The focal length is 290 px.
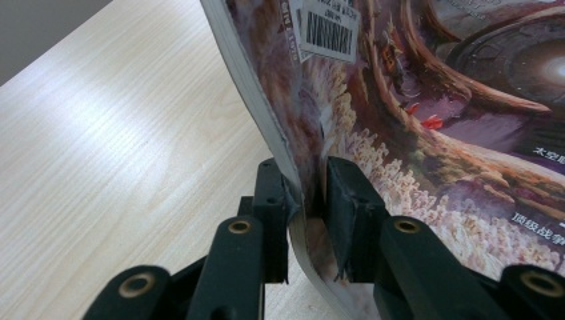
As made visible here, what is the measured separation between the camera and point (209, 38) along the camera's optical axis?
27.4 centimetres

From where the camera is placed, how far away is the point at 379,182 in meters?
0.123

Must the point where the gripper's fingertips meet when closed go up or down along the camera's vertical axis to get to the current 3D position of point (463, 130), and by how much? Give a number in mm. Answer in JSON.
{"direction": "up", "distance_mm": 21}

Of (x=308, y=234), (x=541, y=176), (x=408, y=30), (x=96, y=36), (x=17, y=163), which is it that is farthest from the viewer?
(x=96, y=36)

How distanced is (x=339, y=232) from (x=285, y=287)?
6.3cm

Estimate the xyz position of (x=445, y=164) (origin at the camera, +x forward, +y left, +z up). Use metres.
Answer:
(0.119, -0.068, -0.002)

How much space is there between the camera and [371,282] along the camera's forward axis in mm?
77

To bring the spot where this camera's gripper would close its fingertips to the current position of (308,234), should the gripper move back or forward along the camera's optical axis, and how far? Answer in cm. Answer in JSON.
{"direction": "back", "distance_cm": 2.0}

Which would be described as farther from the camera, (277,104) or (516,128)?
(516,128)

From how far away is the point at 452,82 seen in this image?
154 mm

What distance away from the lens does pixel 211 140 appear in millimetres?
197

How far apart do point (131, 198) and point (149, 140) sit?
0.048 m

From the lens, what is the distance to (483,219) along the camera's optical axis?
0.325 feet

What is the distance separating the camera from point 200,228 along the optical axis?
16.2 cm

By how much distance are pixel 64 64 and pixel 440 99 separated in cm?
40.2

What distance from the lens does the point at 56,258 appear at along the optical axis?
0.181m

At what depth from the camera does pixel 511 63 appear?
0.149 metres

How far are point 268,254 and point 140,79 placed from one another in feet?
0.835

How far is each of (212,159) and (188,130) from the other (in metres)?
0.038

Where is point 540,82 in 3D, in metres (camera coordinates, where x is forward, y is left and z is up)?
(0.132, -0.119, 0.036)

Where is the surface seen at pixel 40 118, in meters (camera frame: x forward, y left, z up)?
(0.287, 0.242, 0.042)

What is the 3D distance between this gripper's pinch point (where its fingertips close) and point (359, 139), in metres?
0.035

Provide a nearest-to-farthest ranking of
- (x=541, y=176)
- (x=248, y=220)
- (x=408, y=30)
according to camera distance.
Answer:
(x=248, y=220)
(x=541, y=176)
(x=408, y=30)

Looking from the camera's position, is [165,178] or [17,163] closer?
[165,178]

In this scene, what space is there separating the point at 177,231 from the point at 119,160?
8.9 centimetres

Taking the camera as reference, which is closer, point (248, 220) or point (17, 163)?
point (248, 220)

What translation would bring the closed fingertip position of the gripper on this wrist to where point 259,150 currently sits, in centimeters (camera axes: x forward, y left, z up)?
(6.7, 2.4, 1.4)
